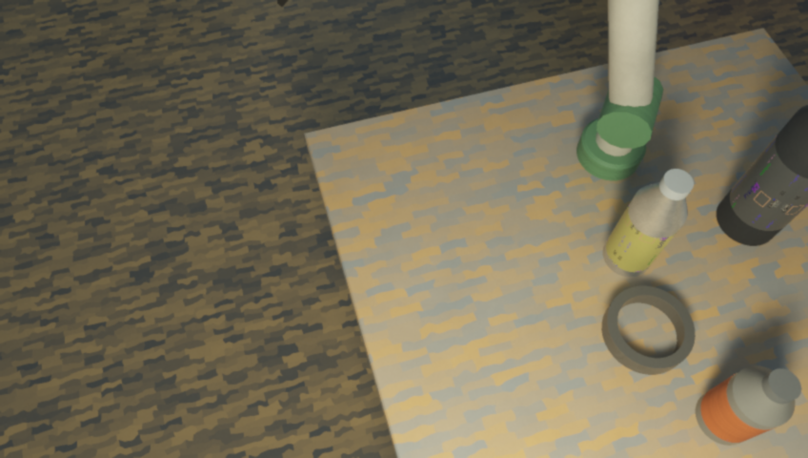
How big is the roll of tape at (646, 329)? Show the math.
True size ~ 9.8 cm
Endpoints: (615, 297), (679, 362)
Apparent size = sqrt((679 - 615)**2 + (362 - 297)**2) = 91 px
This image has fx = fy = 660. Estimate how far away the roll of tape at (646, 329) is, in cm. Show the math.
Depth = focal length * true size / apparent size = 660 * 9.8 / 91 = 71.1 cm
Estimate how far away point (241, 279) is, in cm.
149.2
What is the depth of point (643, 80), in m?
0.743
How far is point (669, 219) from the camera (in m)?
0.699
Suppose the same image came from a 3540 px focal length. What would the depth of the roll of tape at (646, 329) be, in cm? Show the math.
Depth = focal length * true size / apparent size = 3540 * 9.8 / 91 = 381.2 cm
